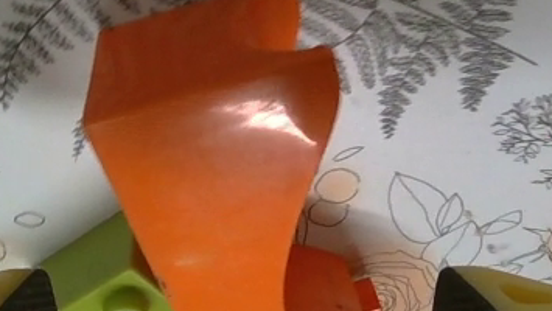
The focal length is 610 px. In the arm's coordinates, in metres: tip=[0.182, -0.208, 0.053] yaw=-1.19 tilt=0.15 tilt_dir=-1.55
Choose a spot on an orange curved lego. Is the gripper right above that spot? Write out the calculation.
Orange curved lego: at (204, 167)
Going straight down, the gripper lands at: (235, 251)
Gap right in the picture ≈ -0.005 m
Gap up in the picture ≈ 0.018 m
Picture right, in the arm's axes = (cos(yaw), sin(yaw)) = (cos(-1.19), sin(-1.19)) = (0.372, -0.928)
Picture up, in the arm's axes = (-sin(yaw), cos(yaw)) = (0.928, 0.372)
Move = gap right * picture right + gap up * picture up = -0.005 * (0.372, -0.928) + 0.018 * (0.928, 0.372) = (0.015, 0.011) m
Goal = tip + move = (0.182, -0.208) + (0.015, 0.011) = (0.197, -0.197) m
Length of the move = sqrt(0.015^2 + 0.011^2) = 0.019 m
Lined up (within 0.02 m)? 0.019 < 0.02, so yes
